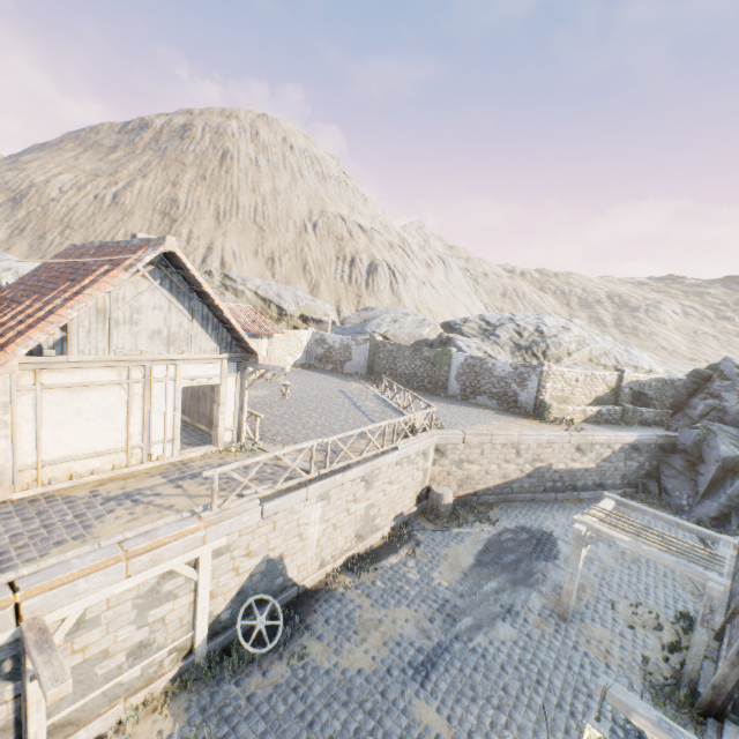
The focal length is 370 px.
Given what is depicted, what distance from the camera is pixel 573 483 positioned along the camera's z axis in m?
18.9

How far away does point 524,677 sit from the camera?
28.9 ft

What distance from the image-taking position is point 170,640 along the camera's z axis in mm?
7645

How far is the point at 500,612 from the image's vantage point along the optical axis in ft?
35.2

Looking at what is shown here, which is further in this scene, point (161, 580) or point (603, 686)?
point (161, 580)

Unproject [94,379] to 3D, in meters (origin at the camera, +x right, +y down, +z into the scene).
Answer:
(-6.57, 0.23, 8.82)

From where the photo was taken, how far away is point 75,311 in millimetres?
7547

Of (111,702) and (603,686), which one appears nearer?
(603,686)

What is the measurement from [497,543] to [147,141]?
302ft

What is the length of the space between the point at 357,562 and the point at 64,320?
1047 cm

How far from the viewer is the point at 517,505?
17.5 m

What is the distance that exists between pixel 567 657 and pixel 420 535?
5.72 meters

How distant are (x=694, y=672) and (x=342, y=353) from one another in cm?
2483

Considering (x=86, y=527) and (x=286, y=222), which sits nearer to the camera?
(x=86, y=527)

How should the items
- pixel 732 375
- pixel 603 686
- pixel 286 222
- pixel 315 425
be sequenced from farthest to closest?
1. pixel 286 222
2. pixel 732 375
3. pixel 315 425
4. pixel 603 686

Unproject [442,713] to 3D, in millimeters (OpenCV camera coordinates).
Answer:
(1545, 7238, 7785)

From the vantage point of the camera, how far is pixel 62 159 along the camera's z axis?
67.7 m

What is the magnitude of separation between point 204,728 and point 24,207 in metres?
72.7

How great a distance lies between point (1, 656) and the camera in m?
5.48

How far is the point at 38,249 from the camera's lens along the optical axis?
4778 centimetres

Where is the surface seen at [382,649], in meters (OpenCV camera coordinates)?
(0.33, 6.90, 9.11)

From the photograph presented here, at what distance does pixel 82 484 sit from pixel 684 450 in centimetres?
2590

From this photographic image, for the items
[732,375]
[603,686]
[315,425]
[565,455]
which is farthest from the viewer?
[732,375]
